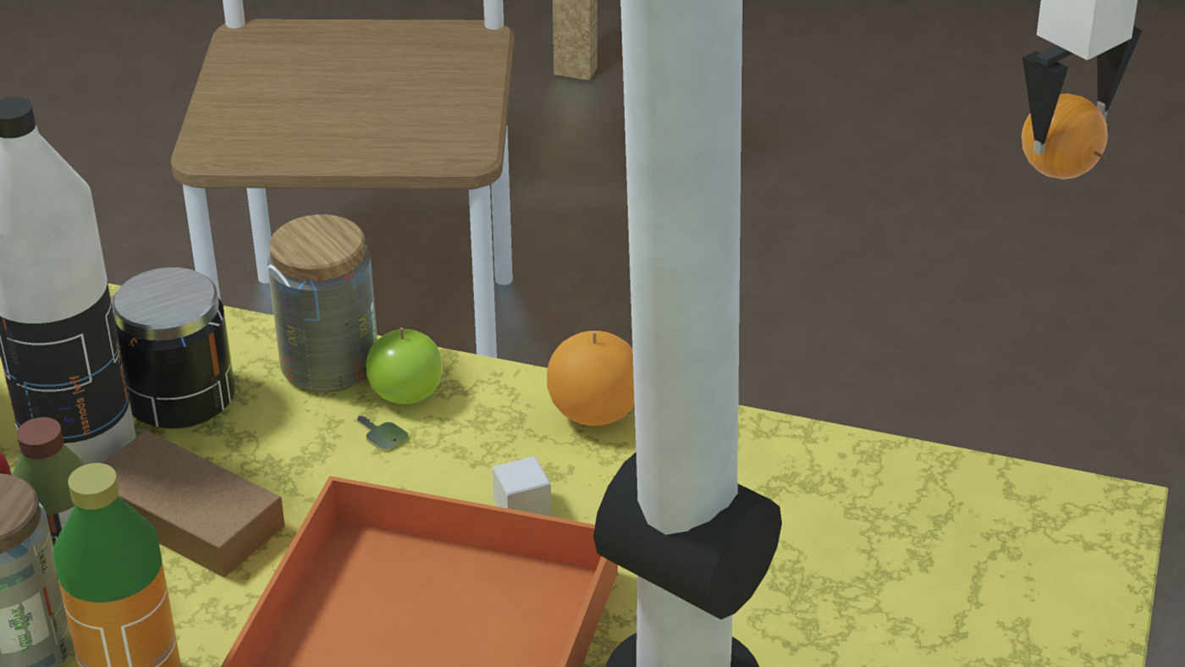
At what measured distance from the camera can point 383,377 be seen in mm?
1615

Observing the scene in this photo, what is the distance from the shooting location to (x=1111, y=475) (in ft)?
9.396

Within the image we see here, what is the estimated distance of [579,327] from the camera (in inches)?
123.75

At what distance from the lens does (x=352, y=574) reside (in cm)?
148.7

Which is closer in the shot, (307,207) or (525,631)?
(525,631)

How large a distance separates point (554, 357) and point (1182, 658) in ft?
4.312

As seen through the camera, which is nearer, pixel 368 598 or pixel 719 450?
pixel 719 450

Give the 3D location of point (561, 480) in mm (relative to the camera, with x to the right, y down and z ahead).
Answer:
(-24, 114, 1573)

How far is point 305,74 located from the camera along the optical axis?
285.5 centimetres

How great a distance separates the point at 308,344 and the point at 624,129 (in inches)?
80.31

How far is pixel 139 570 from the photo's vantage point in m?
1.307

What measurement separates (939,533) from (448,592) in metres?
0.372

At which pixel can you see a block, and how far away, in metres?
[522, 487], 1.515 metres

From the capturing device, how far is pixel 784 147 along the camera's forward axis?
355.8 cm

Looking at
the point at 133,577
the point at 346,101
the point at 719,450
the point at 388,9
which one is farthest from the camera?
the point at 388,9

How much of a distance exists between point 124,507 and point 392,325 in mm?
1849

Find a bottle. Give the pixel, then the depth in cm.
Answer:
(56,296), 146.9 cm

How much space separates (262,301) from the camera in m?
3.201

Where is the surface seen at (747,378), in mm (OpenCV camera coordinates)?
(233, 68, 3041)
